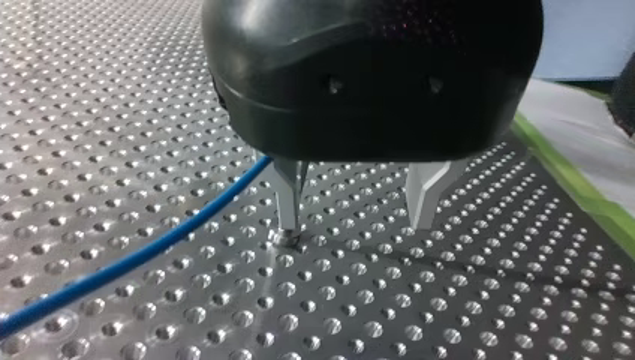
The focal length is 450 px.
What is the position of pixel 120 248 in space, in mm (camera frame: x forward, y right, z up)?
(216, -96, -26)

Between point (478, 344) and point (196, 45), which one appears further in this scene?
point (196, 45)

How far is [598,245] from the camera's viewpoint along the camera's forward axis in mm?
331

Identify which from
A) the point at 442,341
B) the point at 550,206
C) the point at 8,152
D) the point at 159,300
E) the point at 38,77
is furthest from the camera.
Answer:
the point at 550,206

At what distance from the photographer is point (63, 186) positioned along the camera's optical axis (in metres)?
0.243

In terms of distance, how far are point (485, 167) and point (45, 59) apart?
1.235ft

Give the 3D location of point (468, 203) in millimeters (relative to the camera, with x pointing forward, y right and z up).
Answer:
(336, 107, -7)

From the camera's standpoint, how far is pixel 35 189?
0.769 feet

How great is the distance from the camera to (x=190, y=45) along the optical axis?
477 millimetres

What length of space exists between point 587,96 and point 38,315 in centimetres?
87.3

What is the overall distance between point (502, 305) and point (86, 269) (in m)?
0.208

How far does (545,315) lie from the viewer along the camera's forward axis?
0.249 m

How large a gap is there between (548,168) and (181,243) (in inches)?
14.04

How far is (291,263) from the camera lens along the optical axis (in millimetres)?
235

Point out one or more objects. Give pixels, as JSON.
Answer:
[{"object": "blue cable", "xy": [150, 251]}]

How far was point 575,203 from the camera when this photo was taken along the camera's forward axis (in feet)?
1.257

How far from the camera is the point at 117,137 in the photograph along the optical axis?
0.294 m

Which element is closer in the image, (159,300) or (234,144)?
(159,300)
